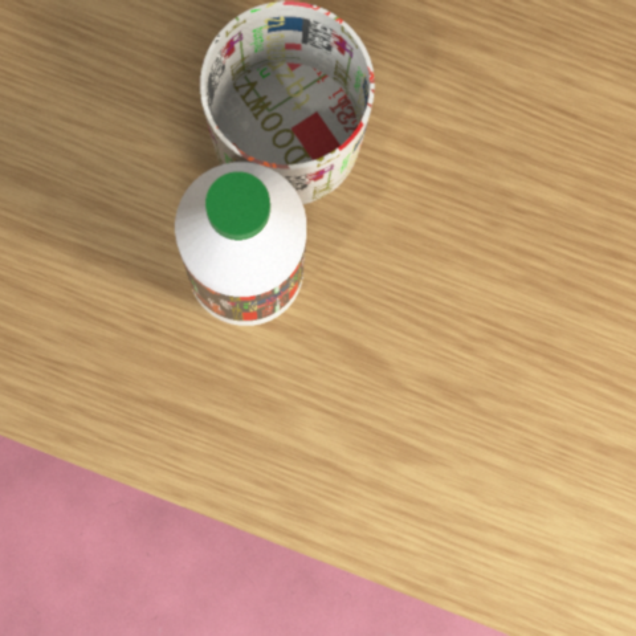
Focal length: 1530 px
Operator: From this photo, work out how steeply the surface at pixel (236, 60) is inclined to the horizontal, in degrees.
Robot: 88
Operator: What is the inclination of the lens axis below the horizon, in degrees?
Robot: 81
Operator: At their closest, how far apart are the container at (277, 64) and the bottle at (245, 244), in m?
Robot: 0.005
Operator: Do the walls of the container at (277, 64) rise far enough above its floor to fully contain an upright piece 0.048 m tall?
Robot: yes
